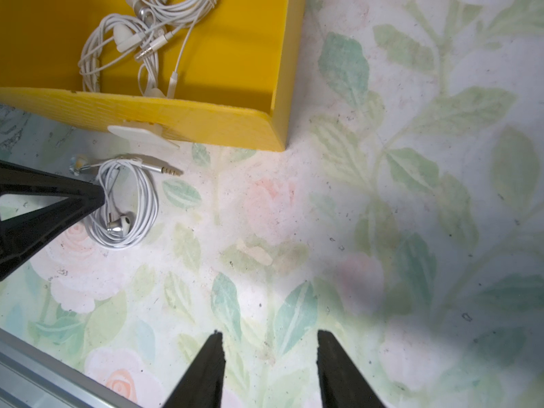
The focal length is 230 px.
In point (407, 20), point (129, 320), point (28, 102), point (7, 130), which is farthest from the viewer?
point (7, 130)

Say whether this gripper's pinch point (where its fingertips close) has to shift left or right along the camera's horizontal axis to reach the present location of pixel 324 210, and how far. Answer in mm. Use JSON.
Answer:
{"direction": "right", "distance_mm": 39}

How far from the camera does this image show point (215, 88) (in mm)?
176

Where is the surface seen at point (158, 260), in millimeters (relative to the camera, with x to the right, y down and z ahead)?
(-92, 43, 180)

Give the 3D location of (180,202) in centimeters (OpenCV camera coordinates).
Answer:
(-7.3, -0.1, 18.0)

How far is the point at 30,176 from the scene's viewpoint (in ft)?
0.45

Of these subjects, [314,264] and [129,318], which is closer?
[314,264]

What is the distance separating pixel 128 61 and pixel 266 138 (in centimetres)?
14.4

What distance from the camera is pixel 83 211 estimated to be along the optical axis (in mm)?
170

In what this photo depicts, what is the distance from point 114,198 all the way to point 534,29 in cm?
31.0

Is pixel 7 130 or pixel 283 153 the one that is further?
pixel 7 130

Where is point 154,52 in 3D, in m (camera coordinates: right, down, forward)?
(-0.091, -0.108, 0.176)

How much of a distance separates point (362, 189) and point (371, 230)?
0.03 m

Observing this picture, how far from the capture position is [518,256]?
0.14 metres

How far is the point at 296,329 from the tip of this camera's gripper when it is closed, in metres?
0.08

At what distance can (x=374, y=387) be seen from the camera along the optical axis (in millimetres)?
151

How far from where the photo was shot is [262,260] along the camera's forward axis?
167mm

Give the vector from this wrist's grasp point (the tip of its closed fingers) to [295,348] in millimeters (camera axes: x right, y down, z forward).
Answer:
(19, 42, 67)

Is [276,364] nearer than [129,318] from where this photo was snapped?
Yes

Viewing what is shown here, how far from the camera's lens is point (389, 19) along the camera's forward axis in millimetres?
161

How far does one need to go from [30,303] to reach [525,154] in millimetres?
397

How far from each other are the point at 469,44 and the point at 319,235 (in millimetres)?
147

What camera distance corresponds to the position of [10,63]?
0.14 metres

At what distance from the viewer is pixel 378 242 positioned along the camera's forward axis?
155 mm

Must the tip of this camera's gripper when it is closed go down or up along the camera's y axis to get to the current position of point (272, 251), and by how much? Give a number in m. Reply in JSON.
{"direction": "up", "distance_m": 0.021}

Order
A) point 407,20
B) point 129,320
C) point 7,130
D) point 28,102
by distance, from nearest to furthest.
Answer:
point 28,102, point 407,20, point 129,320, point 7,130

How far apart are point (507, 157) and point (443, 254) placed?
0.07m
